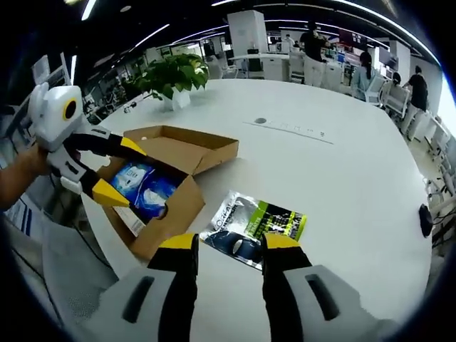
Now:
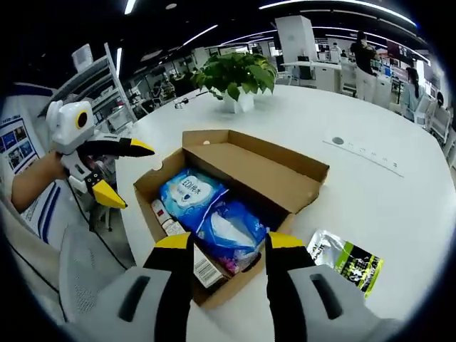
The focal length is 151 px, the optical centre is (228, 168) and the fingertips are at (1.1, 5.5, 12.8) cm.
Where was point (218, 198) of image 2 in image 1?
[147, 176]
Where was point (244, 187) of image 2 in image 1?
[162, 164]
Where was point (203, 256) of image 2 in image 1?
[136, 218]
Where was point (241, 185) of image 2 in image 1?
[162, 164]
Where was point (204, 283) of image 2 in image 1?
[135, 235]
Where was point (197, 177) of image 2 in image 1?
[137, 166]
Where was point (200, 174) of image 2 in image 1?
[138, 163]
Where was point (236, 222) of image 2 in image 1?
[160, 192]
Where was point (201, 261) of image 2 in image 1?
[135, 221]
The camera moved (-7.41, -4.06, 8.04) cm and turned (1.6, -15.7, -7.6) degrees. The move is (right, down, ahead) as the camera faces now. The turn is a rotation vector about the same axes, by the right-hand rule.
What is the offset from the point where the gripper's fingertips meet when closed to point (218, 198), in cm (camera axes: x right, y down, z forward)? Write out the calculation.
In image 1: (147, 176)
Lens distortion: small
Corrected for the turn = (147, 176) rotated by (-1.6, 15.7, 7.6) degrees = (194, 172)
Disparity in y = 172 - 198 = -26 px
Pixels from centre = 172 - 168 = 4 px
Depth = (focal length · move down - pixels from centre · move ahead) / disparity = (151 · (-4.06) - 4 · 8.04) / (-26) = (-613.06 - 32.16) / (-26) = -645.22 / (-26) = 24.8 cm
Right of the camera = (x - centre x) · depth / focal length = (218 - 228) · 24.8 / 151 = -1.6 cm
Down from the camera = (y - centre y) · depth / focal length = (198 - 168) · 24.8 / 151 = 4.9 cm
From the fingertips = (right, down, depth) - fingertips = (-1.6, 4.9, 24.8) - (1.1, 5.5, 12.8) = (-2.7, -0.6, 12.0) cm
Between the fingers? no
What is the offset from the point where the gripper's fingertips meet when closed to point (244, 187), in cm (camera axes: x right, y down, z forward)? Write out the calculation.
In image 1: (162, 164)
Lens distortion: too large to triangulate
Depth ≈ 22.1 cm
Right of the camera = (x - centre x) · depth / focal length = (244 - 228) · 22.1 / 151 = 2.3 cm
Down from the camera = (y - centre y) · depth / focal length = (187 - 168) · 22.1 / 151 = 2.8 cm
From the fingertips = (right, down, depth) - fingertips = (2.3, 2.8, 22.1) - (1.1, 5.5, 12.8) = (1.2, -2.7, 9.3) cm
Between the fingers? no
